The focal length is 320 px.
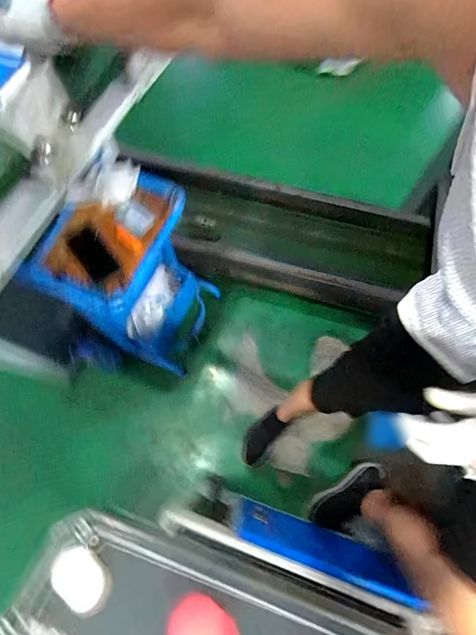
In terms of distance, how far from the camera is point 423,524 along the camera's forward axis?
1.830 ft

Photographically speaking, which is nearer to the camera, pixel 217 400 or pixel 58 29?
pixel 58 29

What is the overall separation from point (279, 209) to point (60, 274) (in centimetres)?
91.2

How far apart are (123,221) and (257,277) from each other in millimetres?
664

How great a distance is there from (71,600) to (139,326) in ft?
3.216

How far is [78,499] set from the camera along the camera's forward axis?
1126 mm

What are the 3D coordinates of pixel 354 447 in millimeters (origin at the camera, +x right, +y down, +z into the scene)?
(419, 467, 1134)

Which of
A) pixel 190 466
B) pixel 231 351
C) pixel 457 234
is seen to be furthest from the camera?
pixel 231 351

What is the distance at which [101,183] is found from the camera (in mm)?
793

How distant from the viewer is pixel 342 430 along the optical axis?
3.851ft

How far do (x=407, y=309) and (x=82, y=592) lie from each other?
58.3 centimetres

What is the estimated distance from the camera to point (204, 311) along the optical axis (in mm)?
1298

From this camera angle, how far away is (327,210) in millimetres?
1333

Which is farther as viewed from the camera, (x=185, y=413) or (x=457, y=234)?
(x=185, y=413)

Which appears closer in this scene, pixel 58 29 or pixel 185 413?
pixel 58 29

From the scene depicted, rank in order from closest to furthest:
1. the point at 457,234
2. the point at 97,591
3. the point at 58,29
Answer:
the point at 97,591, the point at 457,234, the point at 58,29

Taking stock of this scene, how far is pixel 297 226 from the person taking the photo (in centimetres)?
131.1

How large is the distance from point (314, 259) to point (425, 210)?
0.439 metres

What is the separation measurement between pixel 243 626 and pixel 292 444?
3.129 feet

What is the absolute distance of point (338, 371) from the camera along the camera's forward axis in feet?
2.813

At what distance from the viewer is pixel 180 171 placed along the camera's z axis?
137.6 centimetres

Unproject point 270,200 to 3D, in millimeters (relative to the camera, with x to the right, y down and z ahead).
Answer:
(140, -504, 1357)

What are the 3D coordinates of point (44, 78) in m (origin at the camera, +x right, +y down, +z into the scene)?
(-0.265, -0.328, 0.434)
